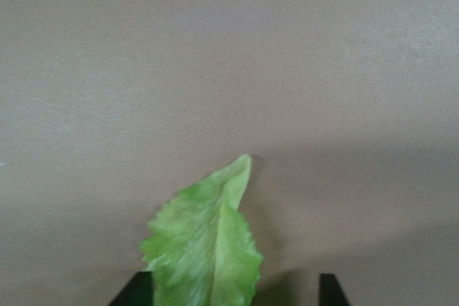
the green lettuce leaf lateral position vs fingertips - left by 0.015 m
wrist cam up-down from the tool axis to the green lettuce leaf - up by 0.021 m
